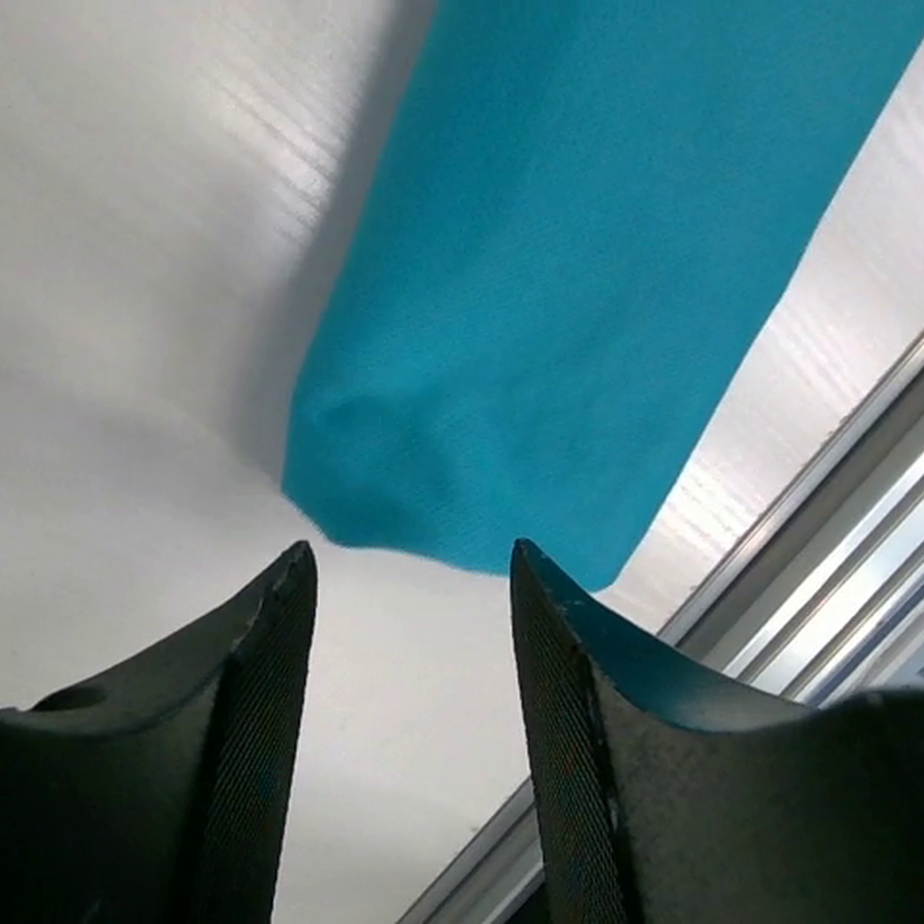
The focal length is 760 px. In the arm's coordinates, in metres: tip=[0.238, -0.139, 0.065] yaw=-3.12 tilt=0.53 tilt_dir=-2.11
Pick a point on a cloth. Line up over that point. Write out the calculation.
Cloth: pixel (607, 181)
Going straight down, the gripper lands at: (353, 456)
Offset right in the picture ≈ 0.062 m
Offset up in the picture ≈ 0.063 m
Picture right, in the arm's axes = (cos(yaw), sin(yaw)) = (cos(-3.12), sin(-3.12)) = (-1.000, -0.022)
Picture up, in the arm's axes = (-sin(yaw), cos(yaw)) = (0.022, -1.000)
Move = offset right · picture right + offset up · picture up = 0.062 · (-1.000, -0.022) + 0.063 · (0.022, -1.000) = (-0.061, -0.064) m
Target = tip + move = (0.238, -0.139) + (-0.061, -0.064) = (0.177, -0.203) m
Distance to move = √((-0.061)² + (-0.064)²) = 0.088 m
Lined up before moving (within 0.02 m)? 0.088 ≥ 0.02, so no
